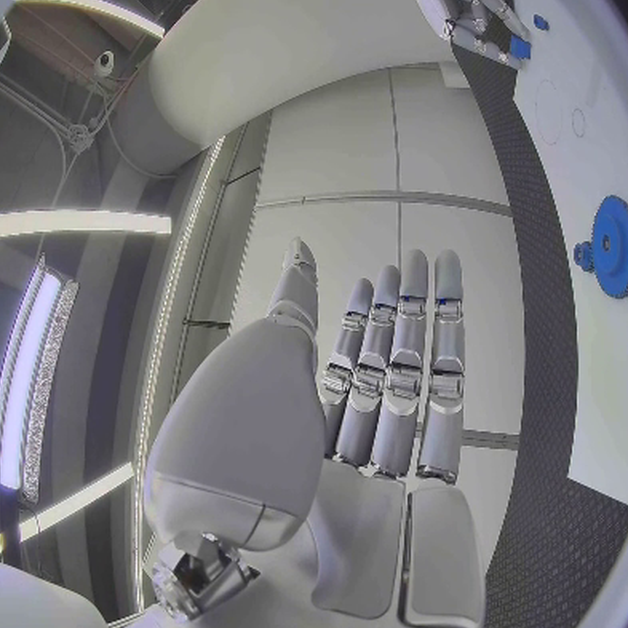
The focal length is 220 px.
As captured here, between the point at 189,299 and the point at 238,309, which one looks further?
the point at 189,299

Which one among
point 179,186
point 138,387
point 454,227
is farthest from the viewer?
point 179,186

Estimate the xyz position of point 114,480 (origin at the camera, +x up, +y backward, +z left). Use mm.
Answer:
(-777, -766, 1167)

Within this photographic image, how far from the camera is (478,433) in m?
0.74

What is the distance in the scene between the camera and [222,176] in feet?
6.39

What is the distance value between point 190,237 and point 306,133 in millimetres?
1176

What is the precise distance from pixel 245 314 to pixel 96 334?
4.042 ft

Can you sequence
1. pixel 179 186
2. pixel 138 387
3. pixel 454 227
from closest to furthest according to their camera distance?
1. pixel 454 227
2. pixel 138 387
3. pixel 179 186

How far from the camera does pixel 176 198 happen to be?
1550 mm

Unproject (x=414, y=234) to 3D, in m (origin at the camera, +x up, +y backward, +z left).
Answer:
(0.308, -0.962, -0.483)

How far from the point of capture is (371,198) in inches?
41.79

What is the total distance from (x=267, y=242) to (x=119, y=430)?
1.71 metres

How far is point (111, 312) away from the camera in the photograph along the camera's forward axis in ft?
3.96

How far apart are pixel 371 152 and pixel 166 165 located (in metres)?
1.65

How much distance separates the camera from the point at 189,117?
1147 mm

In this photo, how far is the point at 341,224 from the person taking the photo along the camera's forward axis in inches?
43.00

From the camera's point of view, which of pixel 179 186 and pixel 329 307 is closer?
pixel 329 307

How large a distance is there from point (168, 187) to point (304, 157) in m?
1.36

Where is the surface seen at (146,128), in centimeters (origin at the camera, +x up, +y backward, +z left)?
(112.9, -107.1, 117.9)

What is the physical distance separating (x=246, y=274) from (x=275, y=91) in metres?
1.02

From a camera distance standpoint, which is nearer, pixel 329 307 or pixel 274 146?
pixel 329 307

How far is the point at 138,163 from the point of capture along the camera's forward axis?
50.74 inches

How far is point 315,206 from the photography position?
1.17m
